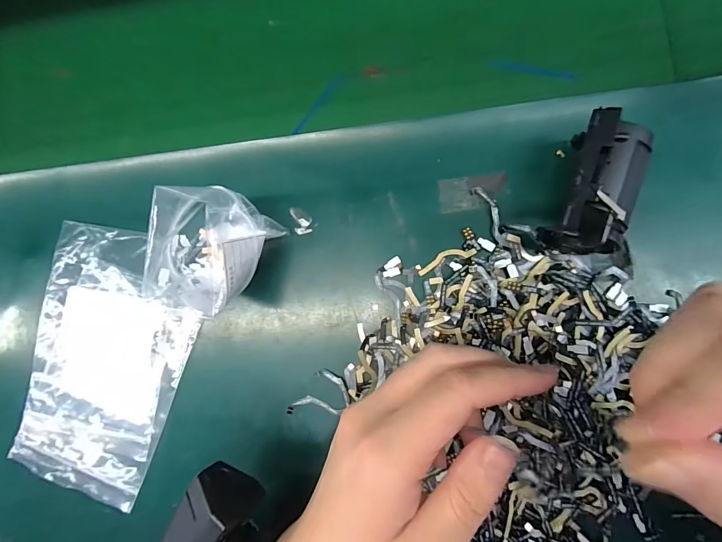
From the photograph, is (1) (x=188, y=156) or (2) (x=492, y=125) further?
(1) (x=188, y=156)

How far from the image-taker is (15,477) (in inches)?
10.42

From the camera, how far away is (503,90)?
25.5 centimetres

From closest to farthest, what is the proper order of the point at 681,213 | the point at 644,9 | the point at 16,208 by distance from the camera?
the point at 681,213
the point at 644,9
the point at 16,208

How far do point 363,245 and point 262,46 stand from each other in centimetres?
17.4

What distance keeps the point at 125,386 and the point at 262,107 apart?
0.219 m

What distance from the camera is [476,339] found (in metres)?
0.218

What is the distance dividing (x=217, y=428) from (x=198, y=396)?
25 millimetres

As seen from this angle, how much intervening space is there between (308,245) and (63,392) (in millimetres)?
198

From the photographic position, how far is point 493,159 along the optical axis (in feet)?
0.776

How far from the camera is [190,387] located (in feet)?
0.835

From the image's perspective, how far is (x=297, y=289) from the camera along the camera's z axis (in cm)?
25.1

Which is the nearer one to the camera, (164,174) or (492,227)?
(492,227)

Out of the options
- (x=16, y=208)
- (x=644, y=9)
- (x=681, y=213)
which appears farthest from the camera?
(x=16, y=208)

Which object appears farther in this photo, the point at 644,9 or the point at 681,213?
the point at 644,9

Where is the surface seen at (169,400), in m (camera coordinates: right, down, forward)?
(-0.130, 0.088, 0.255)

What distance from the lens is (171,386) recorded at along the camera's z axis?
254 millimetres

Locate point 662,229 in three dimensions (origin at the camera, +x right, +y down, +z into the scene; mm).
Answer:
(182, -25, 221)

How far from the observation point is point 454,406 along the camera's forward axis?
0.141m

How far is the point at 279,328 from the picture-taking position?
249 millimetres

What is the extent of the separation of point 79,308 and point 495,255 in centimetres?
28.6

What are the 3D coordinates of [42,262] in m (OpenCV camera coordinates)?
(-0.231, -0.006, 0.273)

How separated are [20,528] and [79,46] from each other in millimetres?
351
